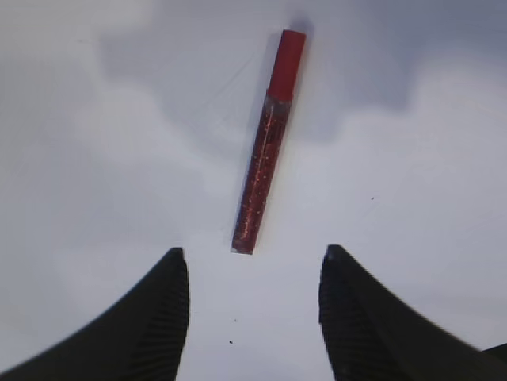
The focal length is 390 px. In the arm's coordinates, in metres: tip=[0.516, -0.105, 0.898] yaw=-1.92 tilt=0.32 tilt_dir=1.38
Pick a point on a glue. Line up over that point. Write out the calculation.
Glue: pixel (265, 152)
Where the gripper would land: (308, 137)
Gap right in the picture ≈ -0.021 m
Gap up in the picture ≈ -0.006 m
Picture right, in the arm's axes = (cos(yaw), sin(yaw)) = (cos(-1.92), sin(-1.92)) = (-0.342, -0.940)
Picture up, in the arm's axes = (-sin(yaw), cos(yaw)) = (0.940, -0.342)
Move = gap right * picture right + gap up * picture up = -0.021 * (-0.342, -0.940) + (-0.006) * (0.940, -0.342) = (0.002, 0.022) m
Goal = tip + move = (0.516, -0.105) + (0.002, 0.022) = (0.518, -0.083) m
Length of the move = sqrt(0.002^2 + 0.022^2) = 0.022 m
Lined up to begin with (within 0.02 m)? 0.022 >= 0.02, so no
